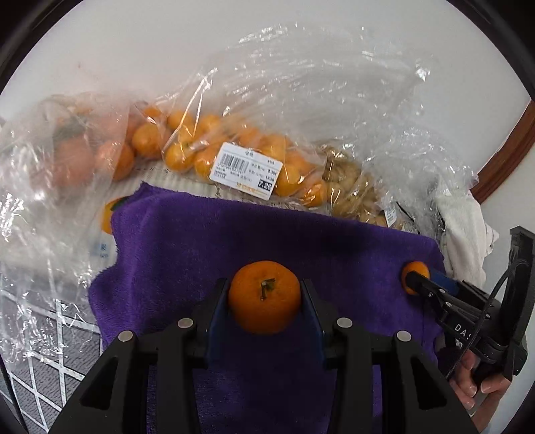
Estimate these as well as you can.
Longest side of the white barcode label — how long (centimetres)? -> Approx. 5.7 centimetres
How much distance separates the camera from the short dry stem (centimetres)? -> Approx. 10.1 centimetres
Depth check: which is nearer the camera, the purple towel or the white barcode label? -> The purple towel
